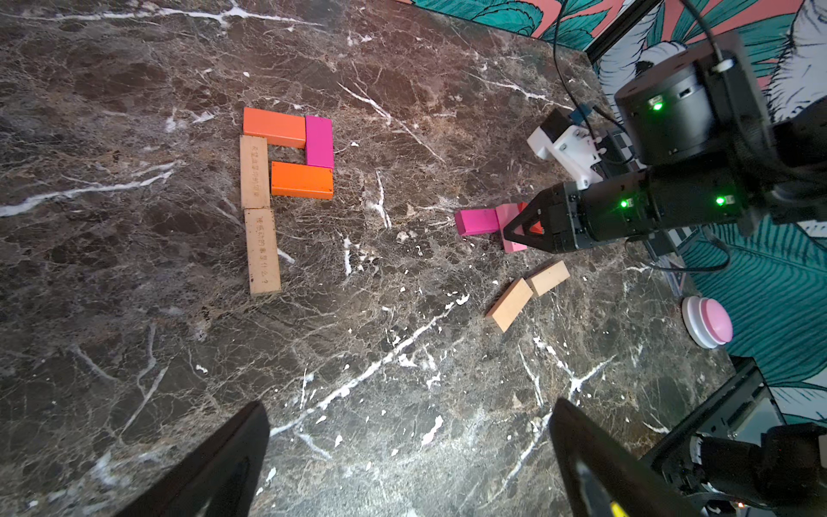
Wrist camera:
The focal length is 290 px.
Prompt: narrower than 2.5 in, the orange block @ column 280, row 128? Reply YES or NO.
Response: YES

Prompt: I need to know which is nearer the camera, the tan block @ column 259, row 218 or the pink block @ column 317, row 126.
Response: tan block

